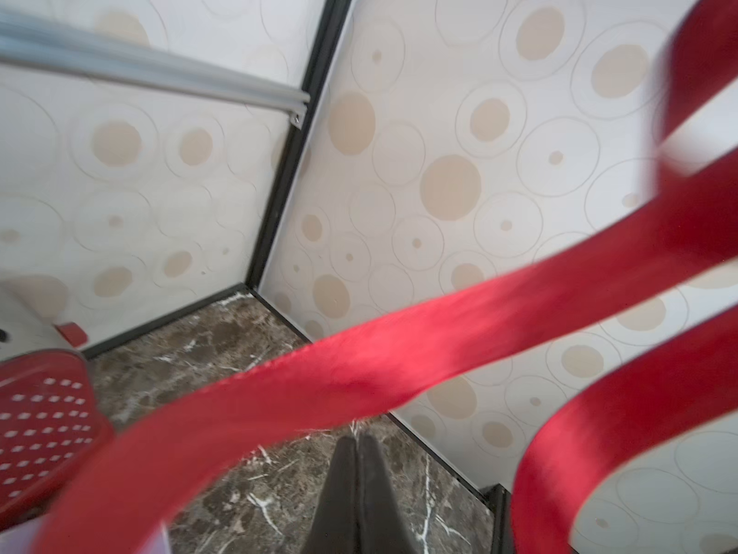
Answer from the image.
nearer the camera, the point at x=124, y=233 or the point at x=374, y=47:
point at x=124, y=233
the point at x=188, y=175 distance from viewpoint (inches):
19.7
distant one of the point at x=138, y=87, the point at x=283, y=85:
point at x=283, y=85
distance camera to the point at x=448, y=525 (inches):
21.9
